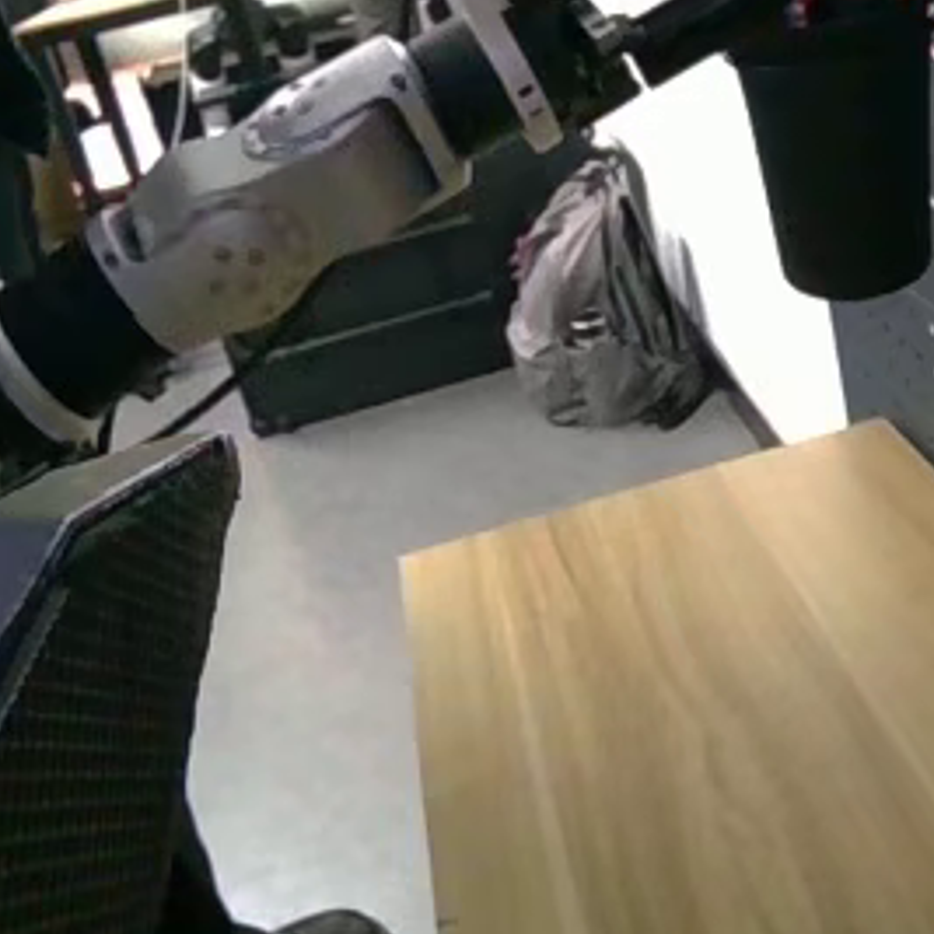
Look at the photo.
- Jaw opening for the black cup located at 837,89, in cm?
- Somewhere near 5.8 cm.
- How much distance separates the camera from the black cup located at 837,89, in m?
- 0.457 m, roughly.
